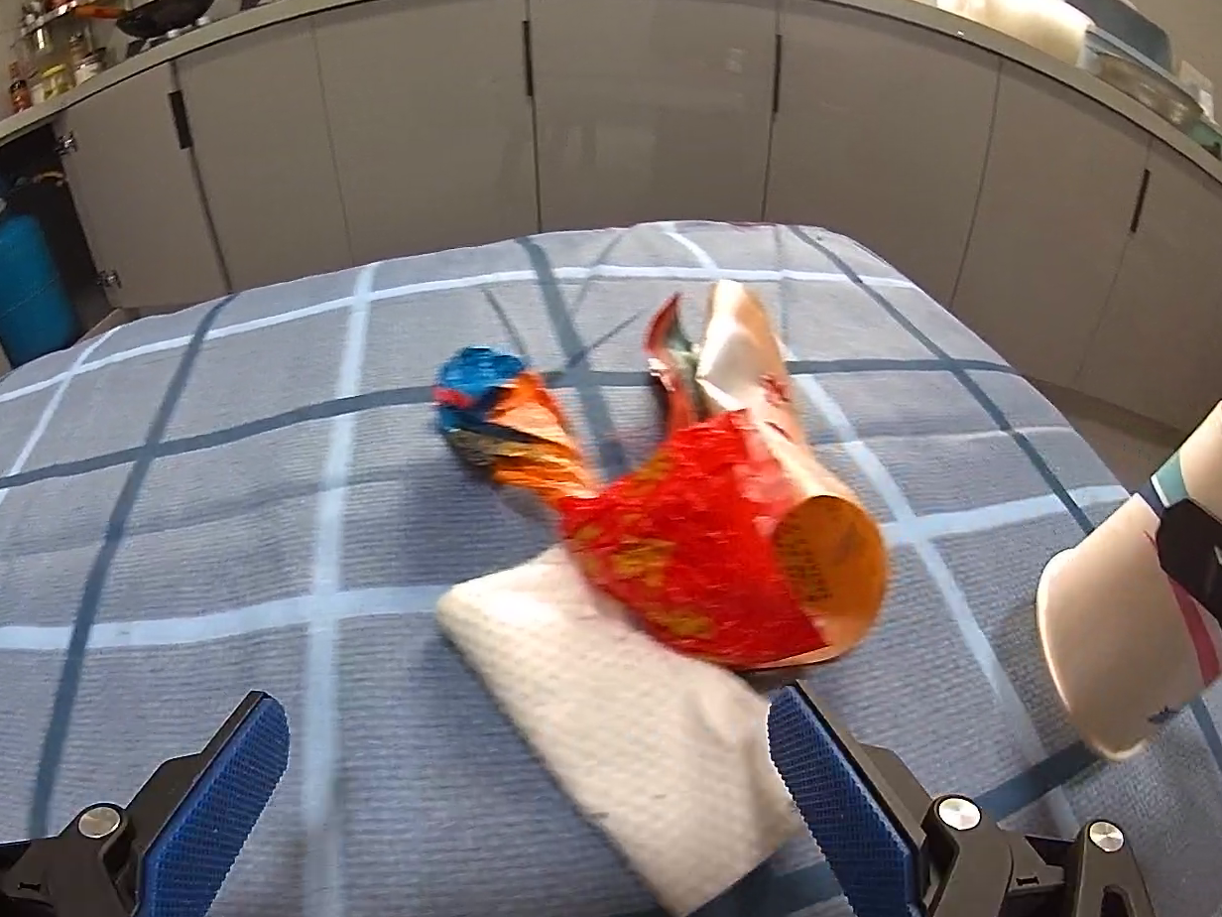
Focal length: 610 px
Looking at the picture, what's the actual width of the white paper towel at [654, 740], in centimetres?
4.5 cm
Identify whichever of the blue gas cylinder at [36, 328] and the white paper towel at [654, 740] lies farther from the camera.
the blue gas cylinder
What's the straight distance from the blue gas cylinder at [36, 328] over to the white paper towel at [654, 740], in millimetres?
1847 mm
